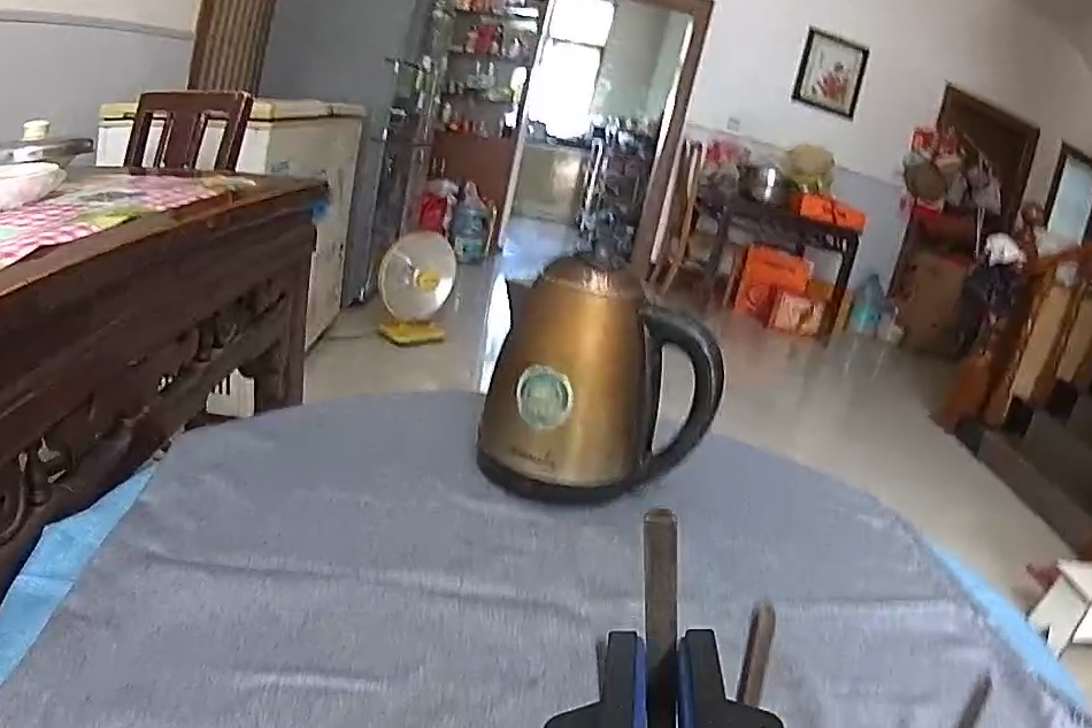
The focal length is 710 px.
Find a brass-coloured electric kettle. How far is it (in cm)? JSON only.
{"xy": [576, 389], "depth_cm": 59.8}
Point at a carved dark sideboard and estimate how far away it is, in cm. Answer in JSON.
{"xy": [129, 352], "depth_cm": 48.1}
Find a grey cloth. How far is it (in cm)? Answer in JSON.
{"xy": [320, 622], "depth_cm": 42.4}
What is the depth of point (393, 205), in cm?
305.6
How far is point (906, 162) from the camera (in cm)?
456.3
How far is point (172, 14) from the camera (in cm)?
152.4
